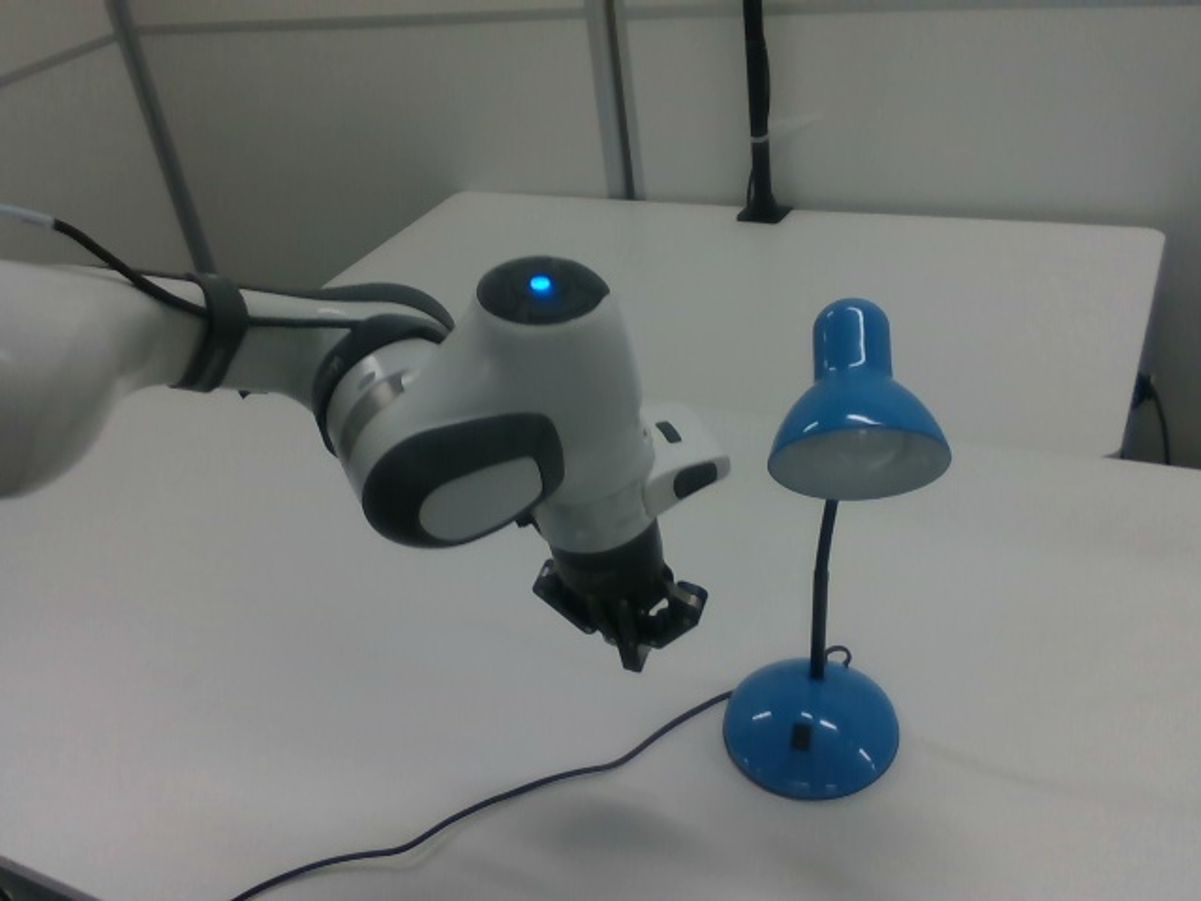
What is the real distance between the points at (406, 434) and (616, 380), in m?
0.118
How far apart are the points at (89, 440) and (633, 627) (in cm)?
40.5
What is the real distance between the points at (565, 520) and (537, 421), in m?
0.095
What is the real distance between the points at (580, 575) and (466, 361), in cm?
19.6
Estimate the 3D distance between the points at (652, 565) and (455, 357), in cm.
22.2
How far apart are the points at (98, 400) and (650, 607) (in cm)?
40.1
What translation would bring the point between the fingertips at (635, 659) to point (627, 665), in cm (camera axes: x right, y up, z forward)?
-0.6, -0.2, -1.2
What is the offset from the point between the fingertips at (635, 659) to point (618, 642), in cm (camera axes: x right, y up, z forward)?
-1.3, 1.8, -3.0
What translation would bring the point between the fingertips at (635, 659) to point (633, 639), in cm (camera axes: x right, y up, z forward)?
-0.3, 2.3, -4.5
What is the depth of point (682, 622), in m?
0.783
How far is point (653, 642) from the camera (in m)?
0.813
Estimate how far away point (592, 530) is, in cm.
69.1
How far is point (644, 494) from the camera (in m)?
0.696
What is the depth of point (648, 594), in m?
0.774
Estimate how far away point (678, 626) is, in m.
0.788
